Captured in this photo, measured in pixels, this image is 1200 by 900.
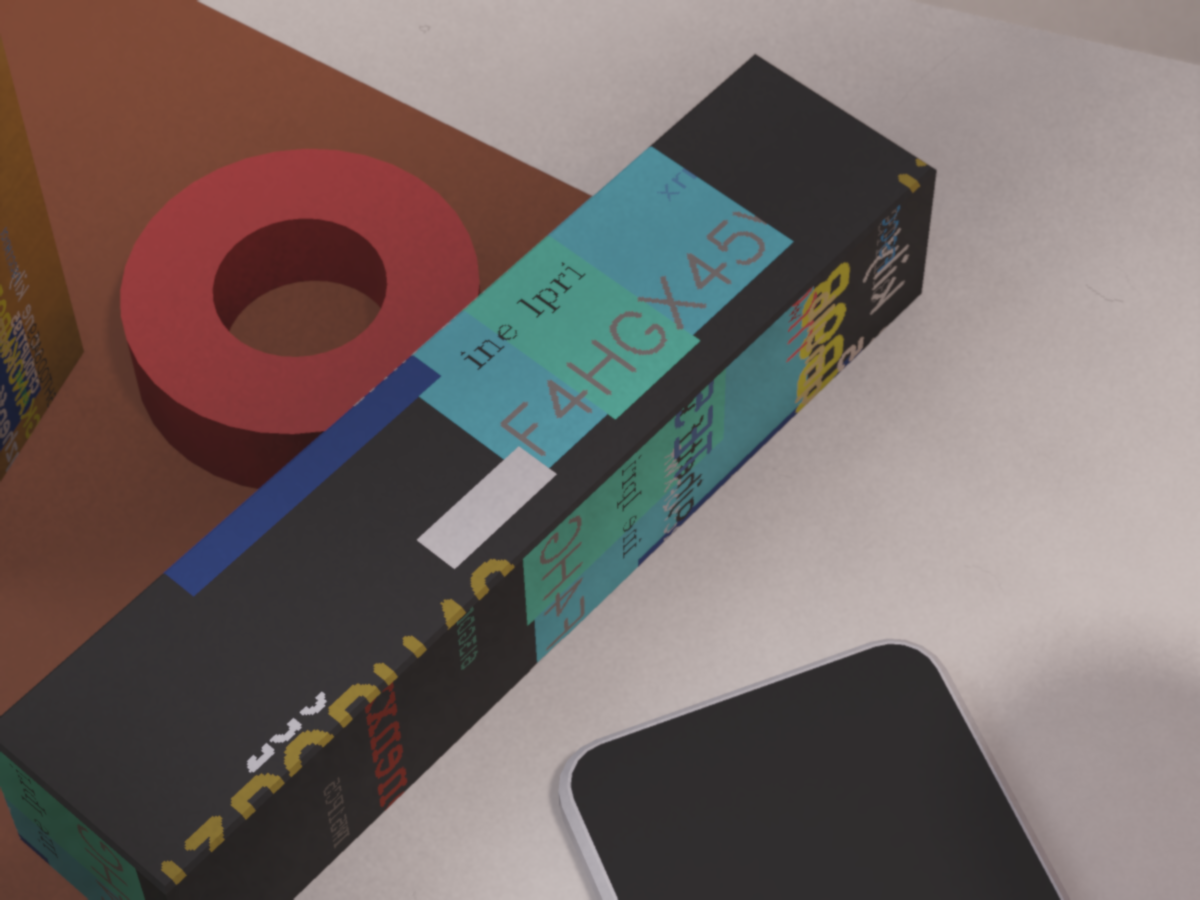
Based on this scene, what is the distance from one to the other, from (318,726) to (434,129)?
161 millimetres

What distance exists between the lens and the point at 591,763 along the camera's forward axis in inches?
19.79

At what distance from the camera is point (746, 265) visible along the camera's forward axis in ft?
1.719

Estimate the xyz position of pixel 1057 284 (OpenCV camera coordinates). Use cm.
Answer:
(8.7, -3.2, 56.9)

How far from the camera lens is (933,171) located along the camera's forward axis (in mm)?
536

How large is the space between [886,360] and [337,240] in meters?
0.105

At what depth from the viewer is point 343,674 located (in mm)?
478

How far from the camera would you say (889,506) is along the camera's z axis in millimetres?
541

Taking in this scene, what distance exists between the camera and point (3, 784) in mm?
486

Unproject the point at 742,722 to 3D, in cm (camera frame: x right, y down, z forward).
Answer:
(2.4, 4.6, 50.7)

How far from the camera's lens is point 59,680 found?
47.8cm

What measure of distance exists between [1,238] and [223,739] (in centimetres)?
10.2

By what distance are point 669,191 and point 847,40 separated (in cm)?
8.9

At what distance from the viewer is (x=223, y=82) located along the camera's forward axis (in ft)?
1.970

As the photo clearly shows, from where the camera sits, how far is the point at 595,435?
1.653 ft

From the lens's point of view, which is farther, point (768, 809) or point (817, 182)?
point (817, 182)

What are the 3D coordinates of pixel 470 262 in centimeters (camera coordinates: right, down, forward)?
(-2.4, -3.4, 54.9)

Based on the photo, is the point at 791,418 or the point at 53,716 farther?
the point at 791,418

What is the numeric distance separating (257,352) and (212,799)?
0.102m

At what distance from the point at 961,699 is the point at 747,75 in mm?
123
